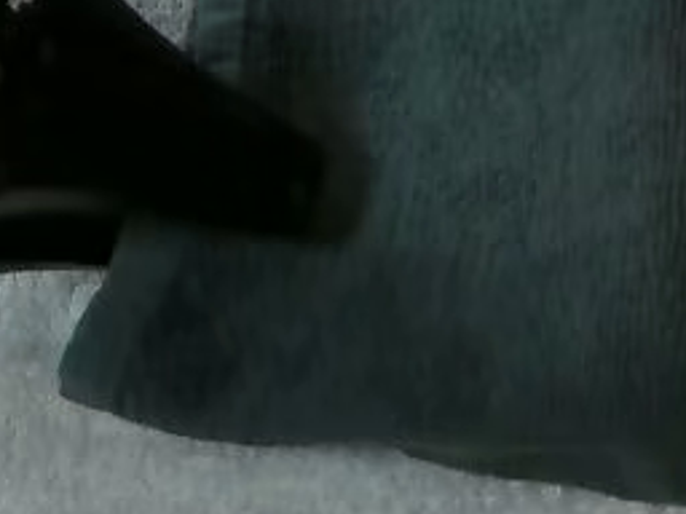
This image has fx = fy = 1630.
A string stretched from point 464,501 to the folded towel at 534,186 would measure 7.4 centimeters.
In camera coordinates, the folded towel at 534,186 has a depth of 36.8 centimeters.
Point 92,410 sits 43.7 centimeters from the camera.
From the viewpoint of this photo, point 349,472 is 38.9 centimeters away.
